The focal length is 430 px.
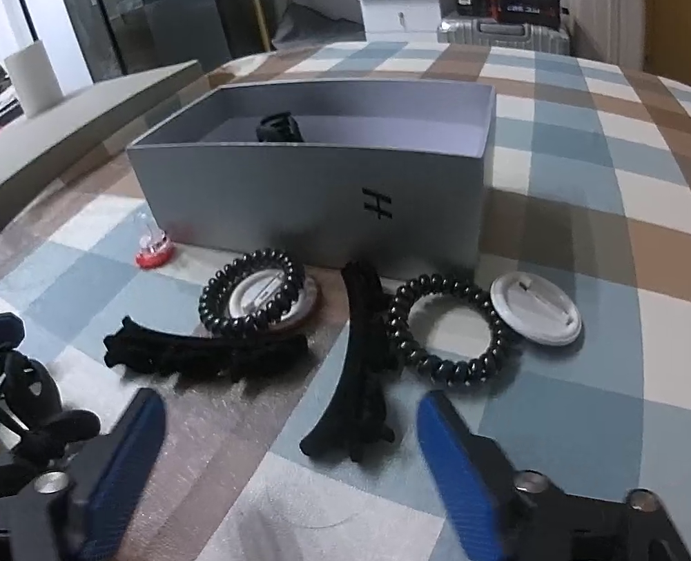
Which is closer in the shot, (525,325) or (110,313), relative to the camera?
(525,325)

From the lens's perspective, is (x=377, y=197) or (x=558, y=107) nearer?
(x=377, y=197)

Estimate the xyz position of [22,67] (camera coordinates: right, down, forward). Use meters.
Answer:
(-0.499, -0.346, 0.465)

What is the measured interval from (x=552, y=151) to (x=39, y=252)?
15.36 inches

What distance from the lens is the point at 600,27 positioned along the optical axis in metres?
1.145

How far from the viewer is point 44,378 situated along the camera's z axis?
0.419 ft

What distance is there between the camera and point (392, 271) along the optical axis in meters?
0.192

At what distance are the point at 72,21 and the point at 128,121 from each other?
271.8 centimetres

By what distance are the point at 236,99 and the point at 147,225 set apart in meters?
0.105

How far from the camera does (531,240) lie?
0.675ft

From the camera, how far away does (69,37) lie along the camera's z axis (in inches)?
82.26

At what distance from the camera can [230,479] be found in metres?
0.131

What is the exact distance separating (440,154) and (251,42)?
2.192 meters

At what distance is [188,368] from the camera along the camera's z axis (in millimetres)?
163

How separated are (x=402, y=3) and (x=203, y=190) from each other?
1693 millimetres

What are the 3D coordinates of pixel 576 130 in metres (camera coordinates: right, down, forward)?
(0.196, -0.123, 0.302)

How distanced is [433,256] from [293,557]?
127 millimetres

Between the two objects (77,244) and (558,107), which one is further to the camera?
(558,107)

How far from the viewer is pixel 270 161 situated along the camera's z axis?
171mm

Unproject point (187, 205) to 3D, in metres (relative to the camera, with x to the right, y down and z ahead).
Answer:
(-0.081, -0.039, 0.207)

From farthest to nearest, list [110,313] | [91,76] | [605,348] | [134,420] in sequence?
[91,76], [110,313], [605,348], [134,420]

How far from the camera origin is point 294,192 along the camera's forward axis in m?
0.179

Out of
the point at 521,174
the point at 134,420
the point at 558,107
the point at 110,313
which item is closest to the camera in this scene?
the point at 134,420
